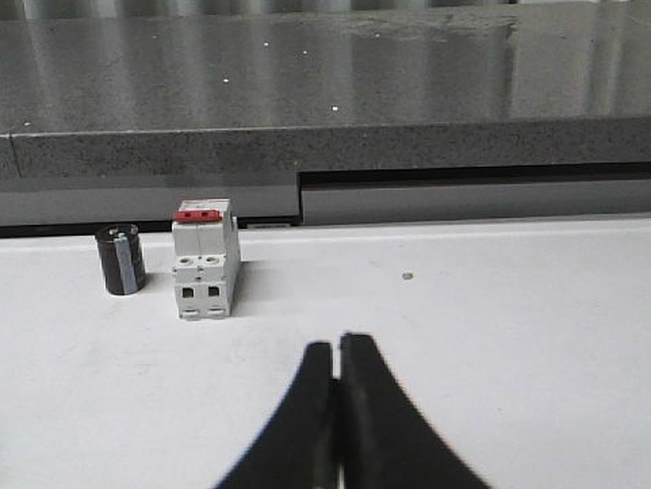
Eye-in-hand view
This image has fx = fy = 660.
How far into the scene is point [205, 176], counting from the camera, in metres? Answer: 0.567m or so.
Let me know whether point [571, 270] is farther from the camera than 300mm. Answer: Yep.
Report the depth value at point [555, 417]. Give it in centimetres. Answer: 37.2cm from the camera.
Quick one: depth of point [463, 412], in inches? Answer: Roughly 14.9in.
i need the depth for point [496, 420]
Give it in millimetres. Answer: Its depth is about 372mm.
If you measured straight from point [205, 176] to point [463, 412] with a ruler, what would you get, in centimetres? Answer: Somewhere around 30.2cm.
